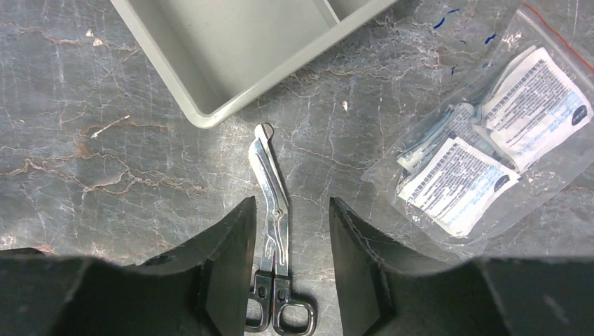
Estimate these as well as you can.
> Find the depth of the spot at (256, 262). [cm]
20.6
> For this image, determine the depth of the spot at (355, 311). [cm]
7.5
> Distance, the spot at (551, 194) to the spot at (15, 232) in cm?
36.4
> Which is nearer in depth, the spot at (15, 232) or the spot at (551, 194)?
spot at (551, 194)
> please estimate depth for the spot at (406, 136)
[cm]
17.6
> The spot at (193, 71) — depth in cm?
17.7
